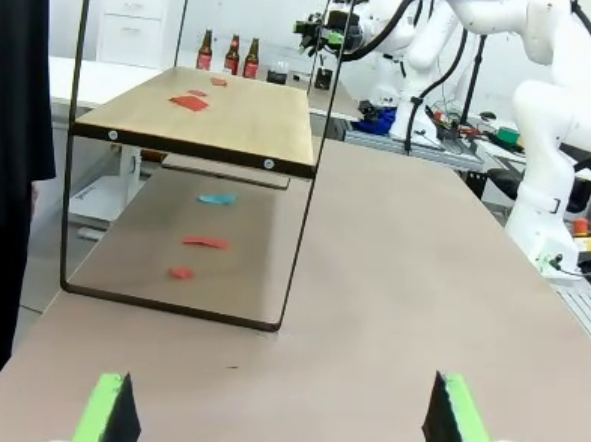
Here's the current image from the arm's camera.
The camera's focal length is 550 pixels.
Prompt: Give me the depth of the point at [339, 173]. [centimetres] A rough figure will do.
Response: ~101 centimetres

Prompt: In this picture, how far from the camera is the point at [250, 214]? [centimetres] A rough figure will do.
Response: ~74 centimetres

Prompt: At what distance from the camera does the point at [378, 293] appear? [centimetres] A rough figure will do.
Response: ~60 centimetres

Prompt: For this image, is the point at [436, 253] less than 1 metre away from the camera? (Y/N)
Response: Y

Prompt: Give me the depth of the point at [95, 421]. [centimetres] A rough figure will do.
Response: ~11 centimetres

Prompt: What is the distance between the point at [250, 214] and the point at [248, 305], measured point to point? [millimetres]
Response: ~234 millimetres

